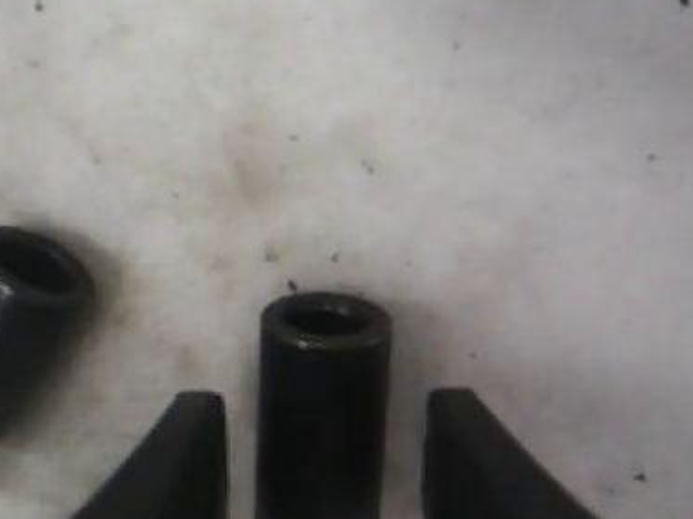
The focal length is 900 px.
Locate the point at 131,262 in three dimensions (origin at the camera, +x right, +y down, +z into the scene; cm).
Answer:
(-3.1, 0.0, 13.0)

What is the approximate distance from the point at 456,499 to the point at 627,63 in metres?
0.062

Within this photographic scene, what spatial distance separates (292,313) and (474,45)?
4.4 centimetres

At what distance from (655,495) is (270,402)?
0.207 ft

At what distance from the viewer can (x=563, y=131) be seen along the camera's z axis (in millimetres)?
124

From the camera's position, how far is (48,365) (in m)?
0.126

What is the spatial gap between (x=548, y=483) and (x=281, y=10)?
0.224ft

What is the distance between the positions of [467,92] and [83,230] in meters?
0.058

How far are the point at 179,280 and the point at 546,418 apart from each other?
0.190 ft

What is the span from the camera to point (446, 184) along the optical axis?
12.6cm

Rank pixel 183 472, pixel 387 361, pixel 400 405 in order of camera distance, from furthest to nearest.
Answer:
pixel 400 405 → pixel 387 361 → pixel 183 472

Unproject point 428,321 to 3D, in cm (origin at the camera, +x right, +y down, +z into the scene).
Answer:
(1.2, 0.9, 13.2)

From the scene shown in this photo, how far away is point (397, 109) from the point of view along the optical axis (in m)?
0.123

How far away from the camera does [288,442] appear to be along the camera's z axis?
11.8 centimetres

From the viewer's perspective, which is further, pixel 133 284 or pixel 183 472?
pixel 133 284

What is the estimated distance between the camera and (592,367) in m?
0.134

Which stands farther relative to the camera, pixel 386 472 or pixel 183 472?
pixel 386 472

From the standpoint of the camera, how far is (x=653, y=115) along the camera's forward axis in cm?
12.3

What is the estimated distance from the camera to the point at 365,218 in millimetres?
128

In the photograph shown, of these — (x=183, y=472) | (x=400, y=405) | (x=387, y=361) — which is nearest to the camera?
(x=183, y=472)

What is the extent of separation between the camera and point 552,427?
13.7 cm

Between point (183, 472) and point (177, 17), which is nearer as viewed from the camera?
point (183, 472)

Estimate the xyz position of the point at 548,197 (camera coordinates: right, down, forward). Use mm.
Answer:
(28, -9, 127)
